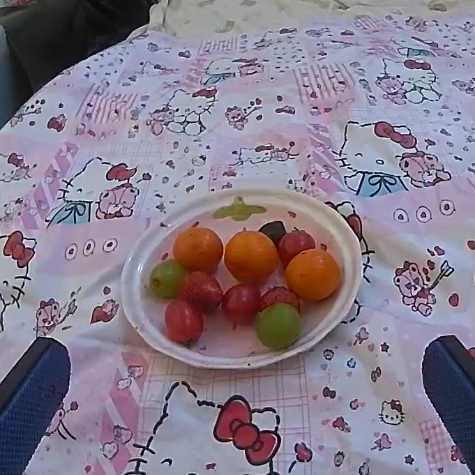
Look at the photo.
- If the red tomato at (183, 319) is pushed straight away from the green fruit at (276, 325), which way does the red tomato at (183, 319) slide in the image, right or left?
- left
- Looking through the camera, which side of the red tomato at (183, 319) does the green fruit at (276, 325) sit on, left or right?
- right
